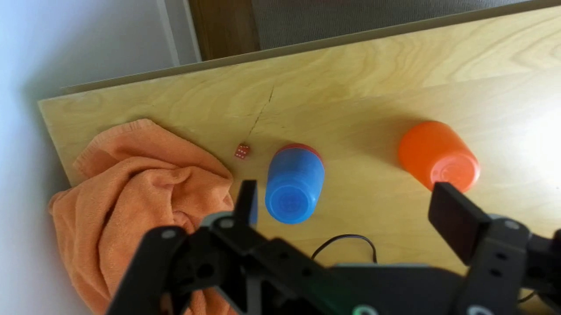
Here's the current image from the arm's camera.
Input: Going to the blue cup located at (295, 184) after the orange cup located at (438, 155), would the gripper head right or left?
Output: left
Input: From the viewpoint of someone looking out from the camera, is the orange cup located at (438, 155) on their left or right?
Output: right
